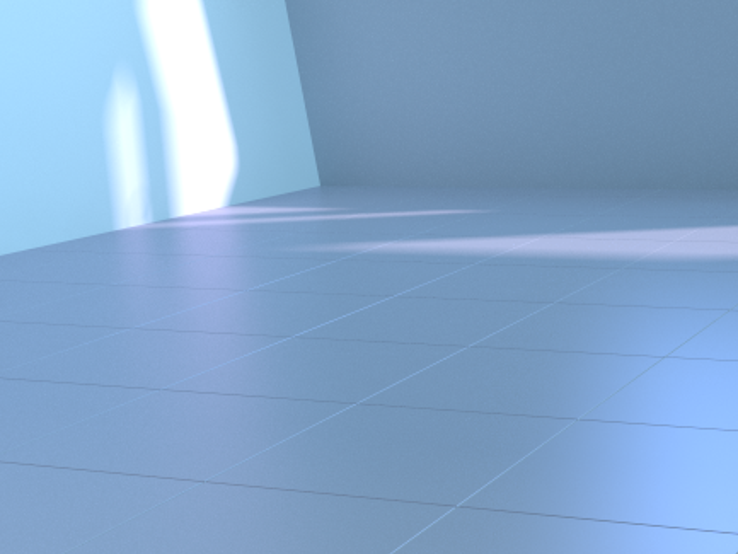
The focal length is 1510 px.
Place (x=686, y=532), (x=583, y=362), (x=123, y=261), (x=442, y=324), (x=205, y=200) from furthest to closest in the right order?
(x=205, y=200)
(x=123, y=261)
(x=442, y=324)
(x=583, y=362)
(x=686, y=532)

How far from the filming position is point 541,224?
13.1 feet

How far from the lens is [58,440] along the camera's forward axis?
7.13 feet

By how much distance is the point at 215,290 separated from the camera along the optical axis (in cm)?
329

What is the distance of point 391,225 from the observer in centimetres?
412

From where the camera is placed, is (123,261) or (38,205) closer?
(123,261)

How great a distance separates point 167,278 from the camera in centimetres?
348

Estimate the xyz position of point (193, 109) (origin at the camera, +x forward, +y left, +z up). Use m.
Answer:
(4.62, 0.51, 0.49)

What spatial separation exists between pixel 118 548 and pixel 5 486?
1.06ft

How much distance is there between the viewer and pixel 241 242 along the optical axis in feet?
13.0

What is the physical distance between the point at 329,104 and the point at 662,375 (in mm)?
2952

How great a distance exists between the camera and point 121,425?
223 cm

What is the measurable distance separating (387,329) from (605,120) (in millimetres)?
2072

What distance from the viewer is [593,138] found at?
4667mm

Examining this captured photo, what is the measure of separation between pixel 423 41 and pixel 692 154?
958mm

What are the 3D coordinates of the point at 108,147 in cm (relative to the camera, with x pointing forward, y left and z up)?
(431, 71, 35)

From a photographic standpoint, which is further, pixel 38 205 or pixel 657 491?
pixel 38 205

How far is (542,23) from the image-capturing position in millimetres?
4686

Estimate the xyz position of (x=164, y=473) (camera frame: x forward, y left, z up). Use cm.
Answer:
(198, 26, -25)

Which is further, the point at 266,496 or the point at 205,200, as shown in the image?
the point at 205,200

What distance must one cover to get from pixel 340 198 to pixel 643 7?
1.10 meters

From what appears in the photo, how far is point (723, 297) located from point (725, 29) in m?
1.75

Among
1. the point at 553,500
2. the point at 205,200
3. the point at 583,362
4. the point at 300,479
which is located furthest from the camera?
the point at 205,200
